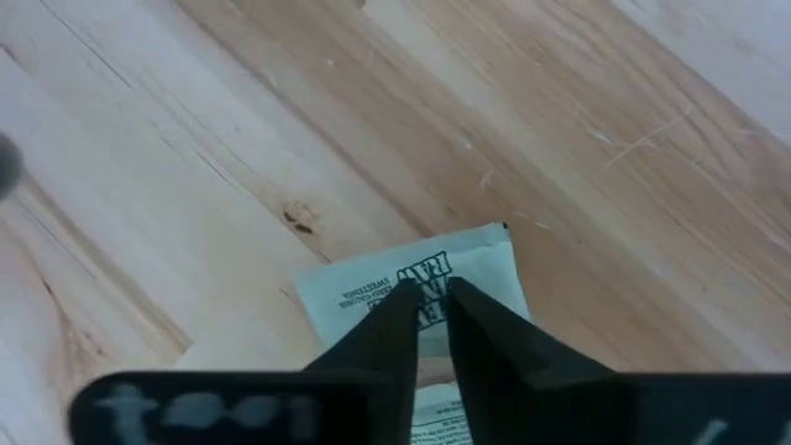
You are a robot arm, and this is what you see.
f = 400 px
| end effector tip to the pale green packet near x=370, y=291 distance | 1.8 centimetres. |
